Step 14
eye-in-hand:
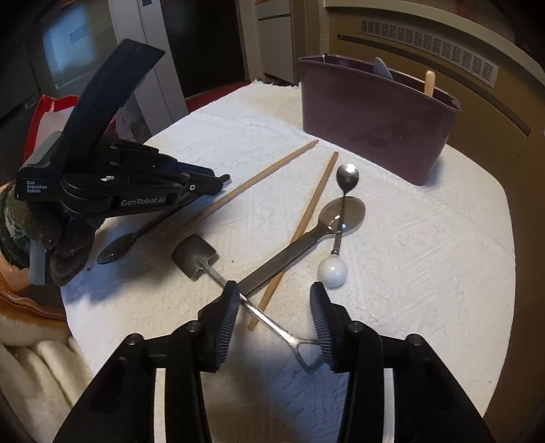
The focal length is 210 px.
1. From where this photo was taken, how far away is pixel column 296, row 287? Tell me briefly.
Approximately 0.149 m.
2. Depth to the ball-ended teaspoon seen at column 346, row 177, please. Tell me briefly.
Depth: 0.202 m.
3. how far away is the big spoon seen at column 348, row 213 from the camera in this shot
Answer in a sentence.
Its depth is about 0.177 m.
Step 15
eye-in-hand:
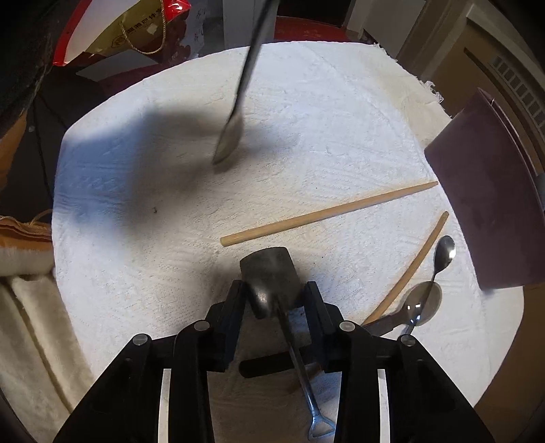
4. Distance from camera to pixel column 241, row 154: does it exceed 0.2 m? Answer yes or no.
No.
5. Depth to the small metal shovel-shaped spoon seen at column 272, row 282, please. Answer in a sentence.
It's 0.116 m away.
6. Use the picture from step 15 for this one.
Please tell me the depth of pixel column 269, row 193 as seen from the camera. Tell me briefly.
About 0.144 m from the camera.
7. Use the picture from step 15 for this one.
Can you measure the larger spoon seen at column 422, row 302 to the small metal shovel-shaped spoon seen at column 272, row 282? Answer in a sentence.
They're about 0.121 m apart.
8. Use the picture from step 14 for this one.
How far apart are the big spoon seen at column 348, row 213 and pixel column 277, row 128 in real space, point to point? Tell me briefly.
About 0.174 m, straight-line.
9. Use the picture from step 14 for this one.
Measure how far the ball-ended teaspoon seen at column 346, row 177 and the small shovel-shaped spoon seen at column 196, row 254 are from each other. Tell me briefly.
Around 0.162 m, point to point.
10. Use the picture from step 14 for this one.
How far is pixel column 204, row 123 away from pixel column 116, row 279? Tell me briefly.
About 0.278 m apart.
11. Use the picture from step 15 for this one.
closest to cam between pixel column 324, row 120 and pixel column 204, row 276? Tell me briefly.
Pixel column 204, row 276, I think.
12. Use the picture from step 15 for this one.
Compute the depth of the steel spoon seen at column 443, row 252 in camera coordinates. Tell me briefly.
Looks like 0.141 m.
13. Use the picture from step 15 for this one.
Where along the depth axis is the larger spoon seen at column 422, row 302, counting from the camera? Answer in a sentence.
It's roughly 0.128 m from the lens.
